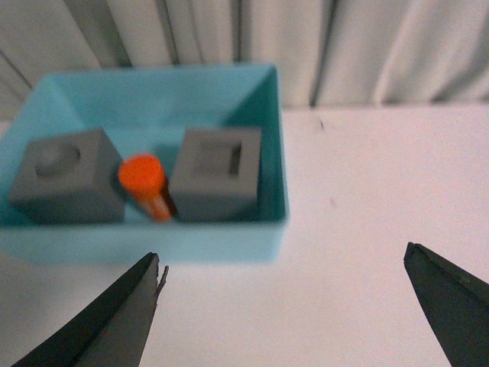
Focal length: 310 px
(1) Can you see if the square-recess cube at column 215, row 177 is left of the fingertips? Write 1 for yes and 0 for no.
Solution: 1
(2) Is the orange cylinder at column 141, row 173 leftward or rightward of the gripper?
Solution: left
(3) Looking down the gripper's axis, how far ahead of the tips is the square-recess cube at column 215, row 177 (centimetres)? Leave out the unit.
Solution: 19.6
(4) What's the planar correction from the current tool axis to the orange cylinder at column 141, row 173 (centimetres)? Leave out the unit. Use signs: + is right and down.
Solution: [-11.6, 7.7]
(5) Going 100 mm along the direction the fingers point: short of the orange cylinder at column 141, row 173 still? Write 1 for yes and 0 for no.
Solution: 1
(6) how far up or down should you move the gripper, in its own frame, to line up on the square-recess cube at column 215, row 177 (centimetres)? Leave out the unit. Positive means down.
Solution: 7.7
